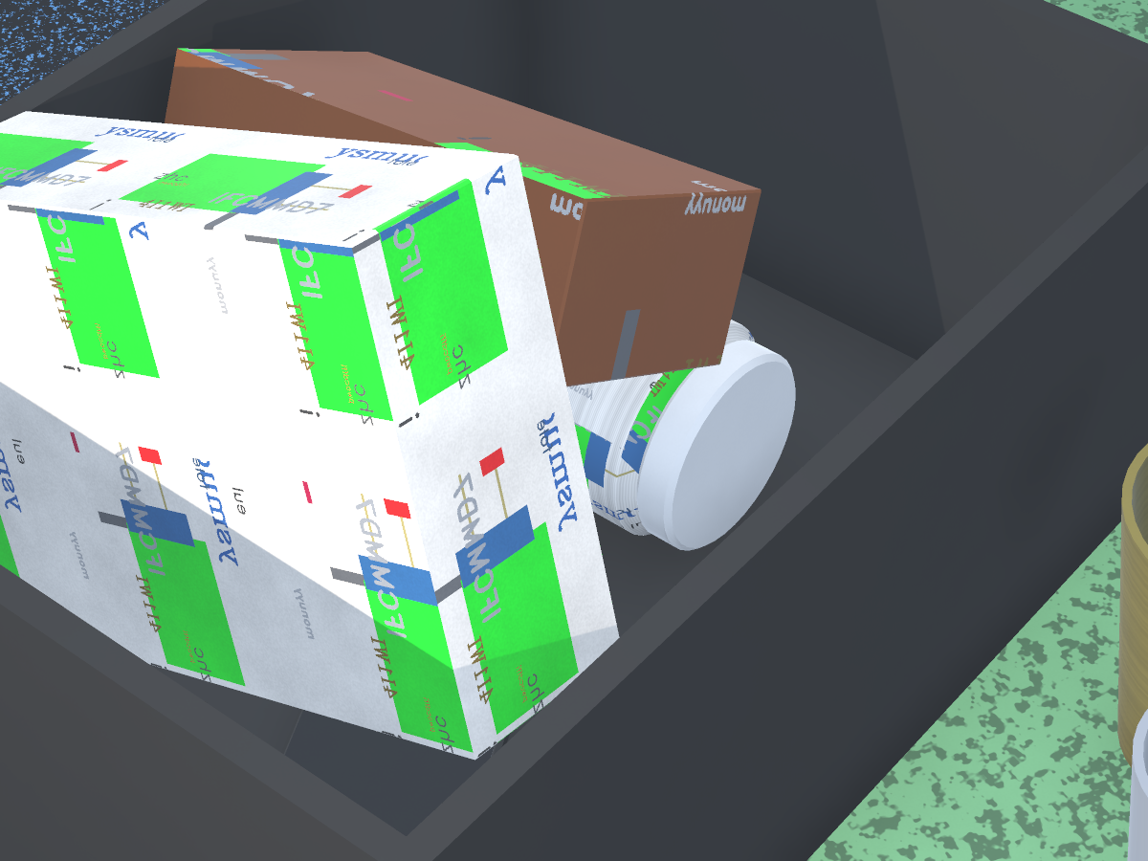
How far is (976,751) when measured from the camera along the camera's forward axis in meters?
0.857

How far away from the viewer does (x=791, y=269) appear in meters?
1.009

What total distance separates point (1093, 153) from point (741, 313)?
0.177 metres

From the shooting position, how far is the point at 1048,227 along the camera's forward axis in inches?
35.88

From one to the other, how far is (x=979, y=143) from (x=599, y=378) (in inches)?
7.64

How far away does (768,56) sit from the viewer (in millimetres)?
954

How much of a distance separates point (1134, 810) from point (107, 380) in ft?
1.032

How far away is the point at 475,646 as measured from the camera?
27.72 inches

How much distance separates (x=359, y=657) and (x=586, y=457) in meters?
0.179

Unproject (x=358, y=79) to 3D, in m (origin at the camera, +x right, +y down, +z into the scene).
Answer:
(-0.071, -0.115, 0.867)

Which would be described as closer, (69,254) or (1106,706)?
(69,254)

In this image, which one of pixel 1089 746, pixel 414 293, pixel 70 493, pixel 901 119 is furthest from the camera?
pixel 901 119

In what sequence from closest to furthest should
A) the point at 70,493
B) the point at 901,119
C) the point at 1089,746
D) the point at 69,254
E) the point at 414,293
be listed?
the point at 414,293, the point at 69,254, the point at 70,493, the point at 1089,746, the point at 901,119

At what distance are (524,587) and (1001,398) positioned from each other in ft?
0.533

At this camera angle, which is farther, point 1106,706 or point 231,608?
point 1106,706

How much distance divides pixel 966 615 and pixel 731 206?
152mm

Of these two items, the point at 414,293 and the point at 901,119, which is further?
the point at 901,119

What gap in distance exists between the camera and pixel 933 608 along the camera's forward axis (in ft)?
2.675

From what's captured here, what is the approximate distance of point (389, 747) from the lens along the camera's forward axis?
2.770ft

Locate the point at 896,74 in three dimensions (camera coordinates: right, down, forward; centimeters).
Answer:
(11.2, -12.4, 91.8)

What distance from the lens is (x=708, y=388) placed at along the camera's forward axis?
0.868 metres

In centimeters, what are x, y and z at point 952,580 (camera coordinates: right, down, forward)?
(11.7, 4.6, 81.8)

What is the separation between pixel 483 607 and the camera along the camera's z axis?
70.4 centimetres
